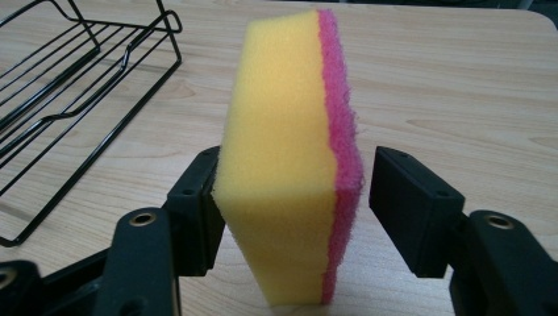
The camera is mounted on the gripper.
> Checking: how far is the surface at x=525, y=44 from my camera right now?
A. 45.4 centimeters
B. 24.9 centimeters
B.
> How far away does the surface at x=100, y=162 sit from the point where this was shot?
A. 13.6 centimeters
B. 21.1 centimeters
B.
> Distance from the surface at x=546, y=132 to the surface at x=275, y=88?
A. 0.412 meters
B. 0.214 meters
B.
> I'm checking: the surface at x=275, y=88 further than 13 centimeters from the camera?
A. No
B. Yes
A.
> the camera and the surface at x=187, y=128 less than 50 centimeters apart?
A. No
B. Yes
B.
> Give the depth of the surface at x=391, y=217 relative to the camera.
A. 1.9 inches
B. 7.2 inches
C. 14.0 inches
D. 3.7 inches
D.
